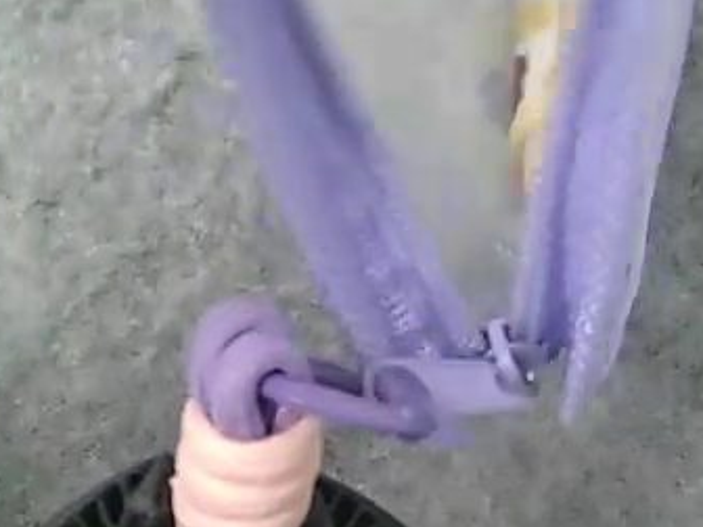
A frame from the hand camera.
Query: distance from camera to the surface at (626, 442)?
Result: 229 mm from the camera.
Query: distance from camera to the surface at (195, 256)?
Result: 250 mm from the camera.
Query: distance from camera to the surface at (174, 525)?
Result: 114 mm from the camera.
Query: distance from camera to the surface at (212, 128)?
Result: 266 mm from the camera.
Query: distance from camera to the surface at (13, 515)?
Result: 223 mm from the camera.
